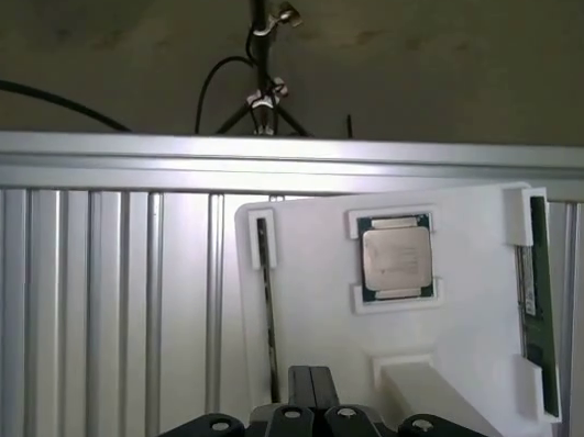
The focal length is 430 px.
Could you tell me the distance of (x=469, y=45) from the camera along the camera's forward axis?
118.8 centimetres

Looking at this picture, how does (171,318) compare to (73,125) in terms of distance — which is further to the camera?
(73,125)

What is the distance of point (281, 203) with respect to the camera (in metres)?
0.279

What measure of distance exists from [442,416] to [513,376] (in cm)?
11.6

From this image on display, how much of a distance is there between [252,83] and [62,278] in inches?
37.42

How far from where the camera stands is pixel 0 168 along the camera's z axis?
274mm

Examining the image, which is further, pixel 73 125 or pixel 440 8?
pixel 440 8

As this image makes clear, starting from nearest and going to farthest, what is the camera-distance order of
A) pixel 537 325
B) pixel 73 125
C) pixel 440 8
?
pixel 537 325 < pixel 73 125 < pixel 440 8

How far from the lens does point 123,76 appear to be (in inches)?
44.36

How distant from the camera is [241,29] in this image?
3.773 ft

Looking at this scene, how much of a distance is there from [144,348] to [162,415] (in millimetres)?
46

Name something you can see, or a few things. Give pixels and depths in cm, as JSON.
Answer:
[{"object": "square silver processor chip", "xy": [395, 258], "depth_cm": 26.9}, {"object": "ram", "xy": [535, 301], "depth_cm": 27.0}, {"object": "white tray", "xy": [455, 324], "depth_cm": 28.4}]

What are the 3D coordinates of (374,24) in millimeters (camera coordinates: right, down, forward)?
(223, -526, 1173)

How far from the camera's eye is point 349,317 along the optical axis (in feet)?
0.918

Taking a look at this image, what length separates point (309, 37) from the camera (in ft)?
3.809

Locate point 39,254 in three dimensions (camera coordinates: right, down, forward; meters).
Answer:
(-0.166, 0.023, 0.276)

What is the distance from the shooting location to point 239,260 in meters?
0.280

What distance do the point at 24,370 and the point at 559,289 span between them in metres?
0.362
